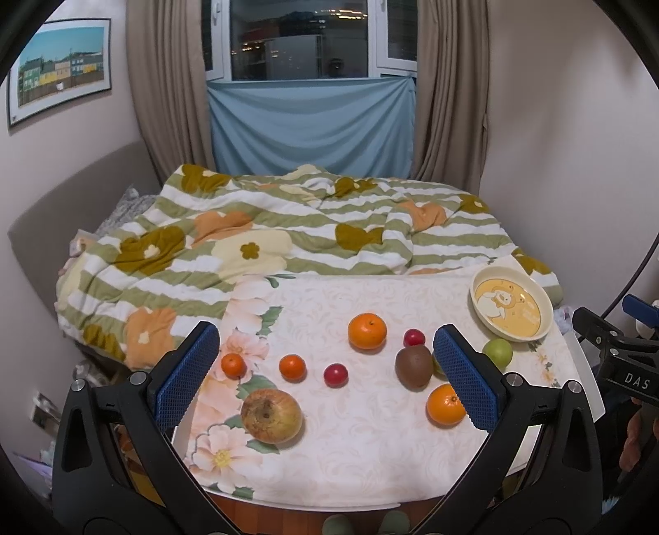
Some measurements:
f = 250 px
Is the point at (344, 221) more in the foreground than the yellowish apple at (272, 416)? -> no
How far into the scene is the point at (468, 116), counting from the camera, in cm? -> 118.5 cm
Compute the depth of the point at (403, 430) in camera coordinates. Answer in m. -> 0.258 m
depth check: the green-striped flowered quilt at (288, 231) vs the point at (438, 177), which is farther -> the point at (438, 177)
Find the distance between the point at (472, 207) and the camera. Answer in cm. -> 110.2 cm
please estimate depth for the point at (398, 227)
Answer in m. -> 0.887 m
